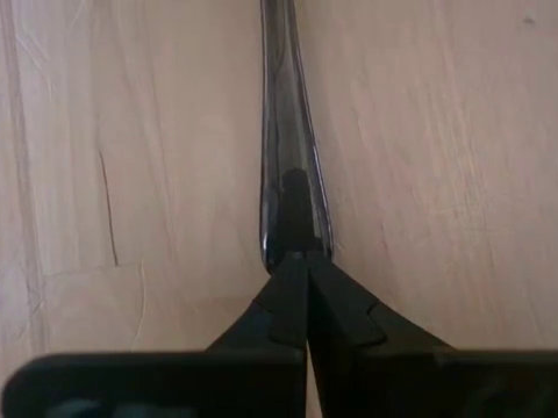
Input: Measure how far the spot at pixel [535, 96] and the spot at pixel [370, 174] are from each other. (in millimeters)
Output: 51
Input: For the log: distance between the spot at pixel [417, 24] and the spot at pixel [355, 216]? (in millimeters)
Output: 60
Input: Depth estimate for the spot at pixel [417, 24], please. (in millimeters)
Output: 111
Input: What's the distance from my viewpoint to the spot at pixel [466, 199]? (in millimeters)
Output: 108
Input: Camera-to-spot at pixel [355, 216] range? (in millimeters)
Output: 110
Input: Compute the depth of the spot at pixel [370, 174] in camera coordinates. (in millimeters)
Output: 110
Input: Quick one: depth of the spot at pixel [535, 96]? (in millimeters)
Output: 107
